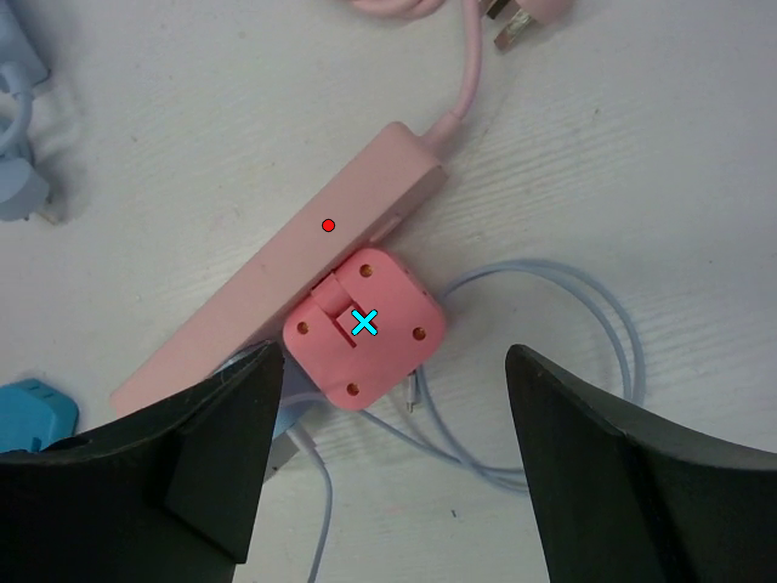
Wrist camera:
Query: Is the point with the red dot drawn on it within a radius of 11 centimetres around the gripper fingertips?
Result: yes
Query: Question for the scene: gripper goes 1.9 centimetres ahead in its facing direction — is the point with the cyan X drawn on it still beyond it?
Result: yes
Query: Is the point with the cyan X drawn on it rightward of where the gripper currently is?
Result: no
